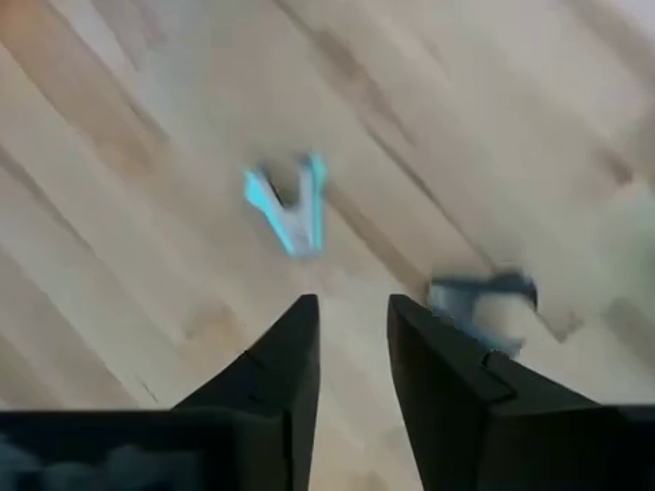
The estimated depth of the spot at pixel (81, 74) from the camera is 271mm.
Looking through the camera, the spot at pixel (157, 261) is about 273mm away.
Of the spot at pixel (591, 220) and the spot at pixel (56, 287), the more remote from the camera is the spot at pixel (56, 287).
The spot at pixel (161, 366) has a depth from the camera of 278mm.
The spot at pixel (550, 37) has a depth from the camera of 232mm.
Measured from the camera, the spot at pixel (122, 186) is 273mm away.
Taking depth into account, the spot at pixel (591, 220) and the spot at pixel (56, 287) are 323mm apart.
